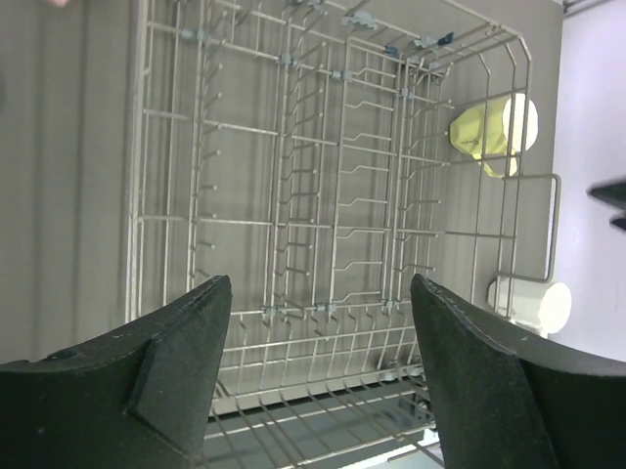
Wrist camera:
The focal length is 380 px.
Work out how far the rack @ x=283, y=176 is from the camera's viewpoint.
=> Looks like 50.2 cm.
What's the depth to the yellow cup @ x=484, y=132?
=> I'd estimate 55.2 cm.
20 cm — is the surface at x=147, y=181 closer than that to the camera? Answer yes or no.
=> No.
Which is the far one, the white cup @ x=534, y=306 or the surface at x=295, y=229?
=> The white cup @ x=534, y=306 is the farther one.
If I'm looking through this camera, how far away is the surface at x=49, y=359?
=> Looks like 7.2 cm.
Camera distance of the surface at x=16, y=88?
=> It's 36.9 cm away.
